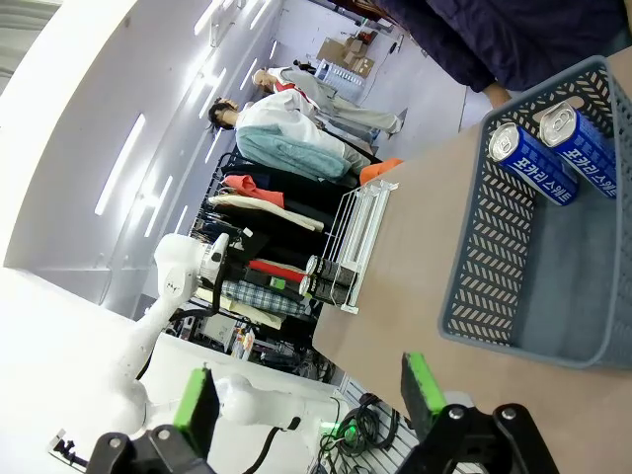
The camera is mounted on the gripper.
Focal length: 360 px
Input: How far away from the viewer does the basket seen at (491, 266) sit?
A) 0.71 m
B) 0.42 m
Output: B)
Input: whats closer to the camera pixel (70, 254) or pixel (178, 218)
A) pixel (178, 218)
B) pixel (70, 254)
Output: B)
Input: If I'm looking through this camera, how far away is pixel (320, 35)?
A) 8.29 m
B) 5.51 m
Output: B)
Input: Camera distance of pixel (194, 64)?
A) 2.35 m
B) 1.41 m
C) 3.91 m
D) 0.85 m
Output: C)
